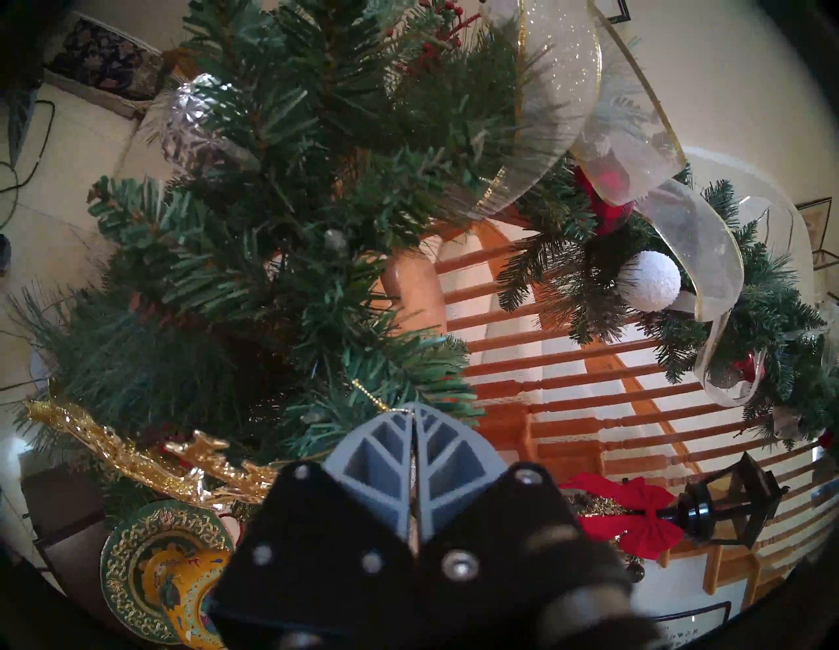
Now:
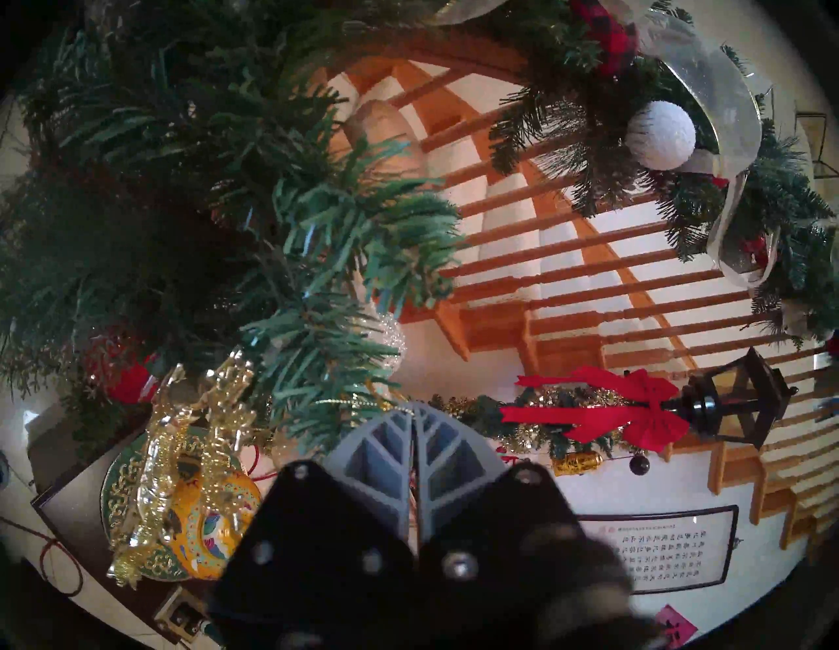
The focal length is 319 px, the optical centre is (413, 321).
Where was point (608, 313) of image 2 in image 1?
[607, 420]
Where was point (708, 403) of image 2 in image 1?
[702, 509]
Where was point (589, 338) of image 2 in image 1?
[589, 443]
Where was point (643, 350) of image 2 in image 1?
[642, 457]
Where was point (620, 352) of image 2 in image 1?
[619, 458]
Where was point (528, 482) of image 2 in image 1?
on the gripper
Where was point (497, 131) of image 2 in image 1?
[505, 274]
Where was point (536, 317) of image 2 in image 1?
[537, 421]
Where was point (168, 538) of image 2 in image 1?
[165, 607]
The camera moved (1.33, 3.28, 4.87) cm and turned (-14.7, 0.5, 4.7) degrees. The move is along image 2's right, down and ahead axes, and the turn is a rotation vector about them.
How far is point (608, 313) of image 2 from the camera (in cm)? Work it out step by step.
Same point in image 1: (607, 420)
Lens distortion: too large to triangulate
Depth by eye ≈ 84.3 cm
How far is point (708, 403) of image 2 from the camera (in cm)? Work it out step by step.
Same point in image 1: (702, 509)
Lens distortion: too large to triangulate
Depth by eye ≈ 62.7 cm
